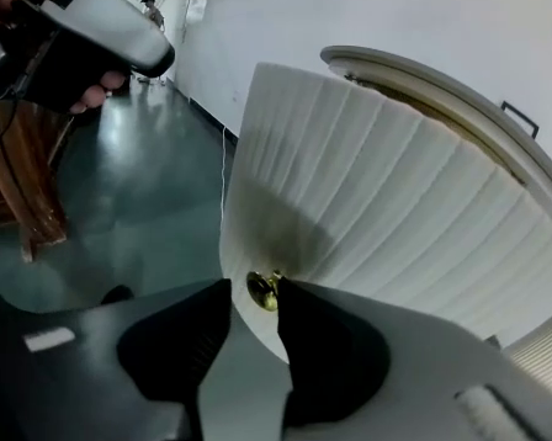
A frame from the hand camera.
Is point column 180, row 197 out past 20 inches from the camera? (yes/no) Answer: Yes
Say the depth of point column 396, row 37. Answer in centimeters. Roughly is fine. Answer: 46 centimeters
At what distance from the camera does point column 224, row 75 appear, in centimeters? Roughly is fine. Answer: 131 centimeters
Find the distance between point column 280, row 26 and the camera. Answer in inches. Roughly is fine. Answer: 31 inches
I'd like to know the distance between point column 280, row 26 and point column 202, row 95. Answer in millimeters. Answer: 1272 millimeters
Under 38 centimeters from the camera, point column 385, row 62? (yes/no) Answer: Yes
